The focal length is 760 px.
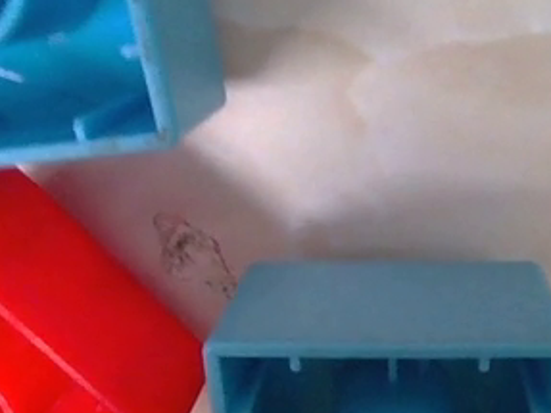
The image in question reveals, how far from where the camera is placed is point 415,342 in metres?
0.066

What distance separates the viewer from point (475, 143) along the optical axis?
82 millimetres

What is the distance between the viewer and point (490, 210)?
84 millimetres

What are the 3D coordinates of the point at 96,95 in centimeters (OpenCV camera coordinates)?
(-1.7, -1.1, 8.0)

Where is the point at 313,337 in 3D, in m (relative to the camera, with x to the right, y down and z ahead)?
(0.004, 0.012, 0.069)

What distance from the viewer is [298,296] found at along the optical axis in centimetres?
7.8

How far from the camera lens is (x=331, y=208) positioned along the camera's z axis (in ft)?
0.286

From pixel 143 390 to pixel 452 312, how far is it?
0.032 meters

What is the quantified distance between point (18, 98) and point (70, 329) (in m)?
0.024

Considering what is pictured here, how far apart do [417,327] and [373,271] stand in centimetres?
1.5

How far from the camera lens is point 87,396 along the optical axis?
0.276ft

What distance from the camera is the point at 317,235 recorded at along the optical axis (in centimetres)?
8.8

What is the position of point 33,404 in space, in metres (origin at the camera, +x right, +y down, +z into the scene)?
(-0.024, 0.020, 0.079)

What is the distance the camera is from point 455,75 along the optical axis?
0.081 meters

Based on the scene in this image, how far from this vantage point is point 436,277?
0.262 feet

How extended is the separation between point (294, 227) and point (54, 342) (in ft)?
0.097

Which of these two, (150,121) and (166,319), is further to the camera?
(166,319)

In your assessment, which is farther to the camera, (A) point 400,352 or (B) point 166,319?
(B) point 166,319

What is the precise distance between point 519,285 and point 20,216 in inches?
2.02

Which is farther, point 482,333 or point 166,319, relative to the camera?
point 166,319
